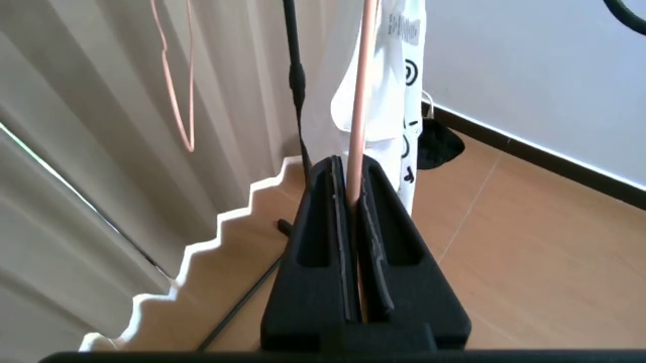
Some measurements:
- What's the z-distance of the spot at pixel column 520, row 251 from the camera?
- around 1233 millimetres
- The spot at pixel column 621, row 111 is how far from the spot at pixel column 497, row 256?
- around 638 millimetres
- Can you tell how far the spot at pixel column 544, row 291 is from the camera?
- around 1133 millimetres
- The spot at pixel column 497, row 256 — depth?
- around 1232 millimetres
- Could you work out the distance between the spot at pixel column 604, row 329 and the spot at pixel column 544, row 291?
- around 180 millimetres
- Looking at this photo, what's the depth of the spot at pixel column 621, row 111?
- around 1090 millimetres
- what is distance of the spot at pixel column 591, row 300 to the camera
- around 1097 millimetres
